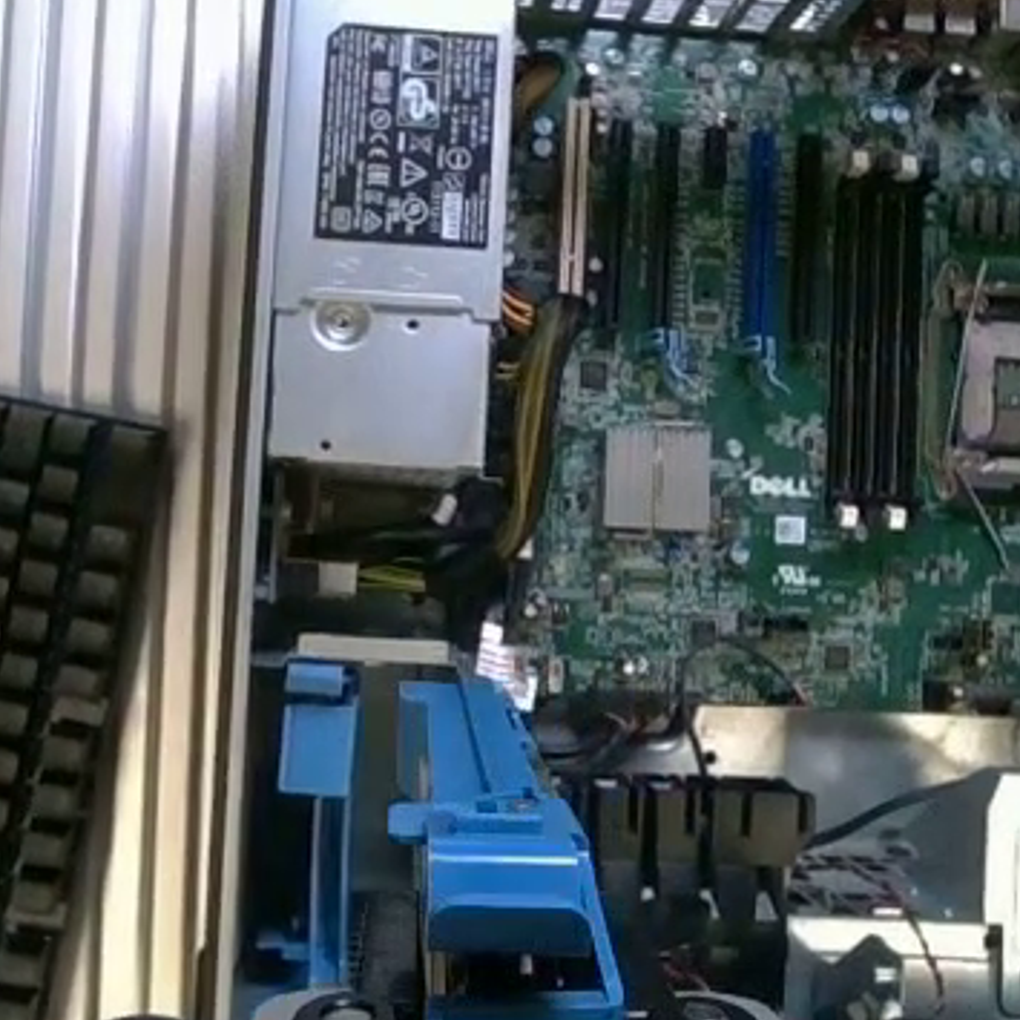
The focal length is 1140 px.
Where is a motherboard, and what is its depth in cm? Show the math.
Position in the image: (880, 464)
Edge pixels: (854, 709), (868, 45)
Span in pixels = √((868 − 854)² + (709 − 45)²) = 664 px
Physical span ≈ 28.7 cm
Distance = focal length × physical span / span in pixels = 1140 × 28.7 / 664 = 49.3 cm
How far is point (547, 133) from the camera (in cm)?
47.8
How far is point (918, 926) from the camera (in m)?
0.392
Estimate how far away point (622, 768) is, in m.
0.471
